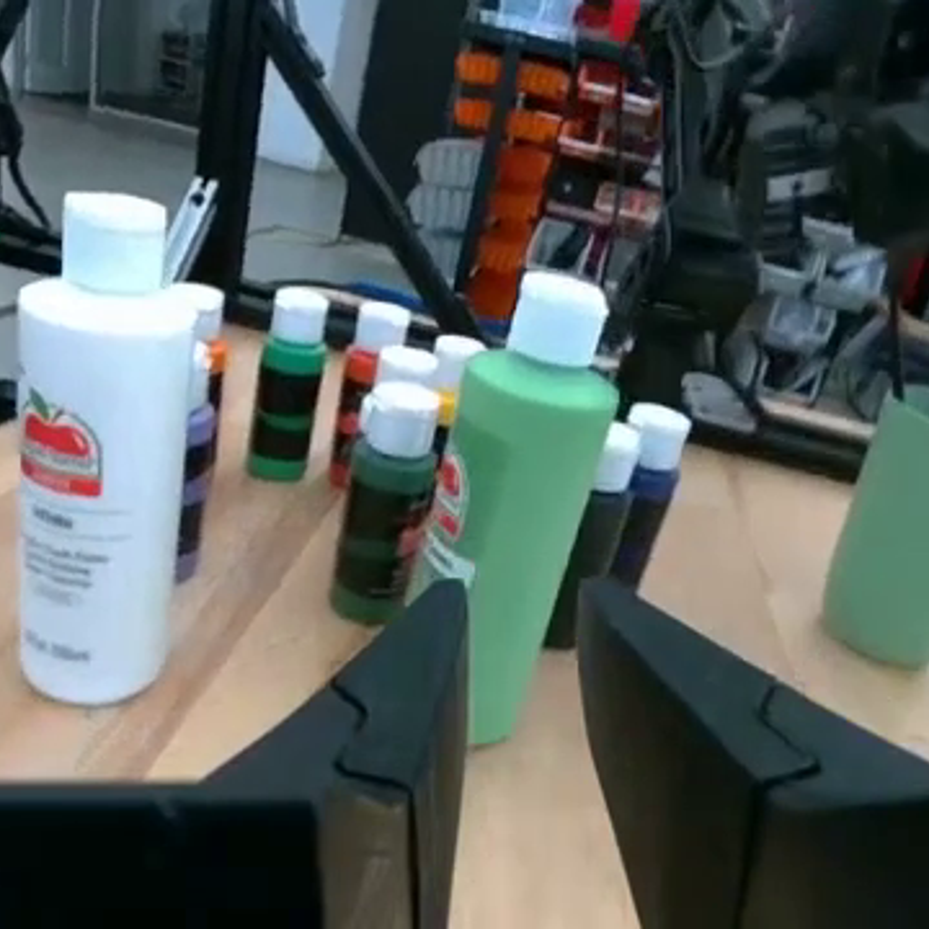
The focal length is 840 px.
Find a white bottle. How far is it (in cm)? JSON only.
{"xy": [104, 321], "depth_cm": 22.3}
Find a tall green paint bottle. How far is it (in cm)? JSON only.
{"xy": [540, 403], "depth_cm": 24.2}
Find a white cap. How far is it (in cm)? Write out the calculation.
Location: (114, 223)
Opposite edges: (62, 242), (162, 246)
Size in pixels = √((162 - 62)² + (246 - 242)²) = 100 px
Physical size ≈ 2.6 cm
Depth = focal length · physical size / size in pixels = 840 · 2.6 / 100 = 21.8 cm
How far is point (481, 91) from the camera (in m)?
2.496
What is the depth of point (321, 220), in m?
4.629
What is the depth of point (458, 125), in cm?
259.4
